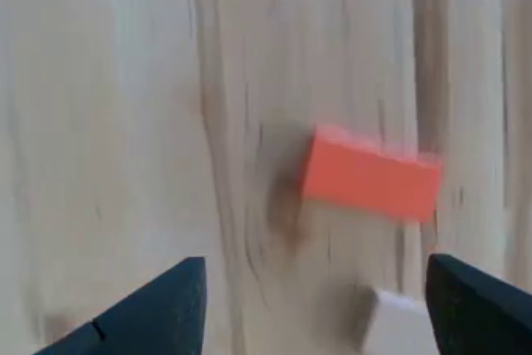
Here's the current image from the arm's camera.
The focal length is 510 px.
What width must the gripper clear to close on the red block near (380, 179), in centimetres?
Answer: 2.7 centimetres.
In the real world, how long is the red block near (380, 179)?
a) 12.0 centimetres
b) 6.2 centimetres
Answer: b)
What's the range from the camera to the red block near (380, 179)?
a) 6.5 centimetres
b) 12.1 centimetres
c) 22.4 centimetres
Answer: c)
